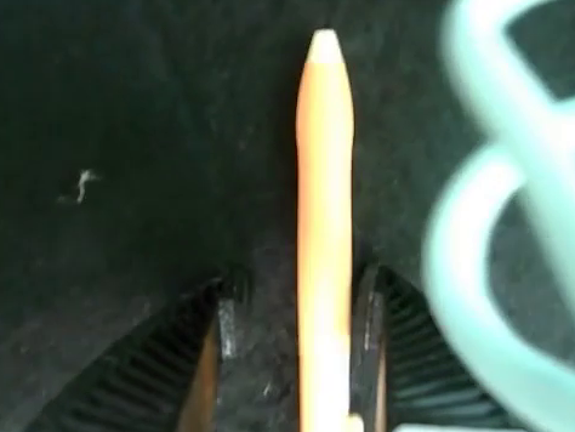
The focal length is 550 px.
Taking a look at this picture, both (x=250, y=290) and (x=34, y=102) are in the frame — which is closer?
(x=34, y=102)

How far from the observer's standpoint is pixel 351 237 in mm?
144

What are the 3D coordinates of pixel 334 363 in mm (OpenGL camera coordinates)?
(11, -35, -132)

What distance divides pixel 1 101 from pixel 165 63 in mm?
35

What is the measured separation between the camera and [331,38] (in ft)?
0.408

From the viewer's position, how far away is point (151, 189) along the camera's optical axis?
0.420ft

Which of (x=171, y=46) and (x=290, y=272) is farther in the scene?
(x=290, y=272)

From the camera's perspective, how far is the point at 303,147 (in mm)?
127

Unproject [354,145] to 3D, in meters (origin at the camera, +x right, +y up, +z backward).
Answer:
(0.017, 0.018, -0.138)

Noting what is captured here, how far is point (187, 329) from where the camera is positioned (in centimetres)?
11.0

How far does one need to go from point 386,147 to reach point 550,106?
0.155 feet

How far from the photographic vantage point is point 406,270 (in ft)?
0.490

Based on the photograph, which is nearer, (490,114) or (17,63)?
(17,63)

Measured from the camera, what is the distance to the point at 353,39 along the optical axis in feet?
0.428

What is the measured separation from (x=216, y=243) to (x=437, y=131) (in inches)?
2.51

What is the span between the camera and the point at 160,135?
0.124 m

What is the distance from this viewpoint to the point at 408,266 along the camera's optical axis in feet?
0.490

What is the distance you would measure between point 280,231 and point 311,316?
0.022m

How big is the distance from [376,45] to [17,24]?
0.262 feet

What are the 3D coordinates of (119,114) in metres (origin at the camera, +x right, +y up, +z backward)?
(-0.037, 0.022, -0.121)

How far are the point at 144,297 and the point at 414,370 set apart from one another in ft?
0.224
